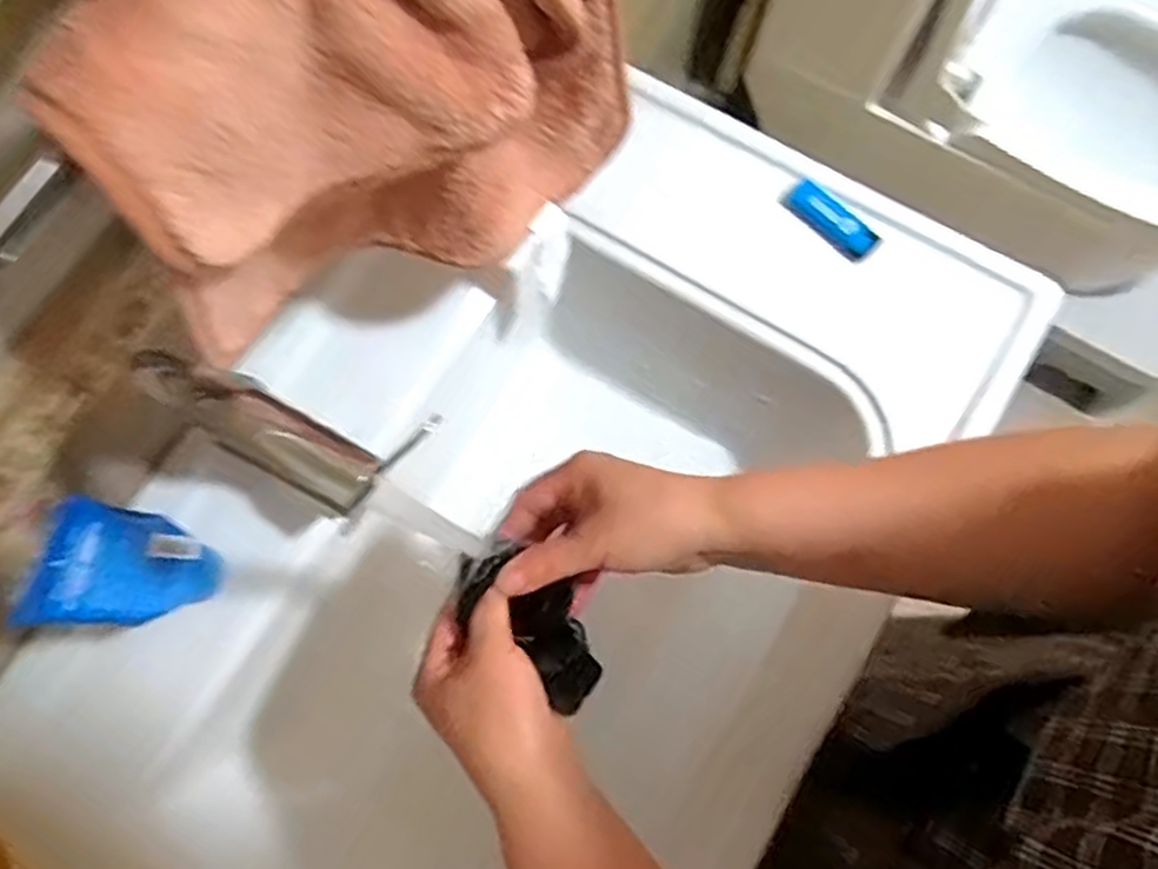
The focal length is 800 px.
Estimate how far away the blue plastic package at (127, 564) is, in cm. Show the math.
Edges: (30, 564), (223, 564)
Physical size ≈ 11.3 cm
Size in the image = 223 − 30 = 193 px
Depth = focal length × physical size ÷ size in the image = 800 × 11.3 ÷ 193 = 46.8 cm
